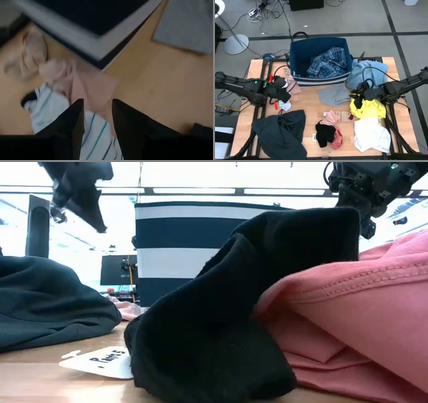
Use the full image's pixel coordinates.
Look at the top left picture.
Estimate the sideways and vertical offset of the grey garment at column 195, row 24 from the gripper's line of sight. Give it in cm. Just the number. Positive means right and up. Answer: +23.3, +6.6
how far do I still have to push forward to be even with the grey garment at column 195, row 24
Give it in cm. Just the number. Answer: 24.3
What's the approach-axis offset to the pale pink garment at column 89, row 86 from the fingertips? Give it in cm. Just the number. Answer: 17.5
